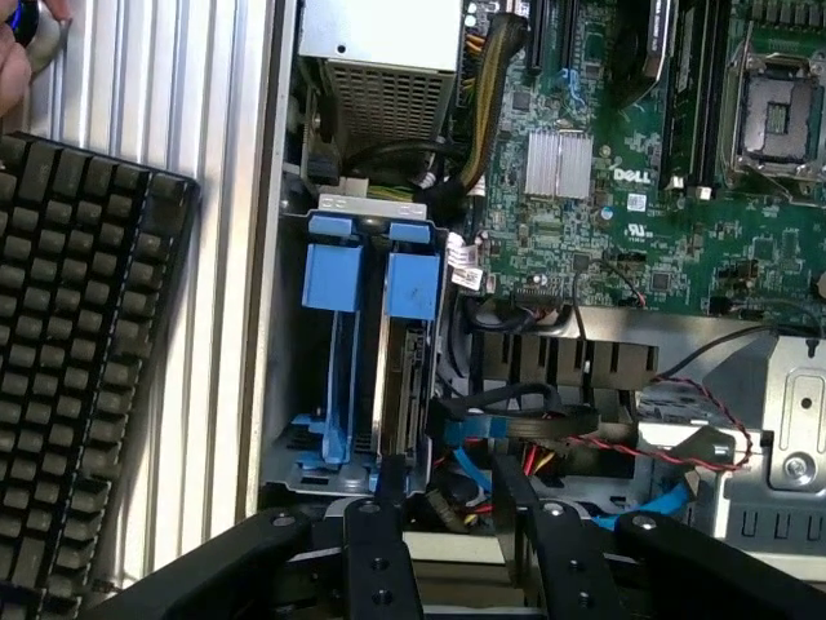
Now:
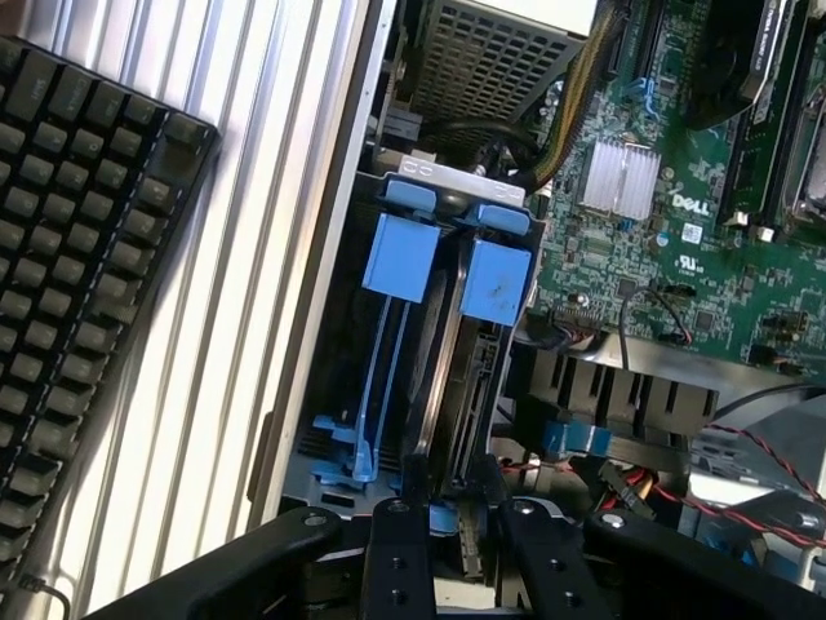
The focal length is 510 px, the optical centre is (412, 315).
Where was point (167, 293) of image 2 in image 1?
[176, 326]
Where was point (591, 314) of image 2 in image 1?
[551, 291]
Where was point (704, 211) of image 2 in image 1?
[645, 179]
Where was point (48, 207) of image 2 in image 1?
[65, 270]
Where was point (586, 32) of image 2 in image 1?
[453, 67]
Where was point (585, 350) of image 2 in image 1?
[554, 324]
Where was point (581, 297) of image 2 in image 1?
[537, 278]
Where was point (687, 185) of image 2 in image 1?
[625, 158]
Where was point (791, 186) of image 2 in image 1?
[727, 143]
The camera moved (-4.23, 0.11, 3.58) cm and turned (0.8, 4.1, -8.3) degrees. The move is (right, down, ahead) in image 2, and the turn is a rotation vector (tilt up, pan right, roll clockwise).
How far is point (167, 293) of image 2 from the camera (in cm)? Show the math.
Same point in image 1: (176, 326)
Lens distortion: small
Without the rotation = (176, 326) rotated by (-0.8, -4.1, 8.3) degrees = (131, 295)
Parallax in x = 131 - 167 = -36 px
Pixels from centre = 131 - 412 = -281 px
Depth = (focal length × move right - pixels from centre × move ahead) / parallax = (510 × (-4.23) - (-281) × 3.58) / (-36) = (-2157.3 - (-1005.98)) / (-36) = -1151.32 / (-36) = 32.0 cm
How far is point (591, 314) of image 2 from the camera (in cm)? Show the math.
Same point in image 1: (551, 291)
Lens distortion: small
Without the rotation = (551, 291) rotated by (-0.8, -4.1, 8.3) degrees = (514, 316)
Parallax in x = 514 - 591 = -77 px
Pixels from centre = 514 - 412 = 102 px
Depth = (focal length × move right - pixels from centre × move ahead) / parallax = (510 × (-4.23) - 102 × 3.58) / (-77) = (-2157.3 - 365.16) / (-77) = -2522.46 / (-77) = 32.8 cm
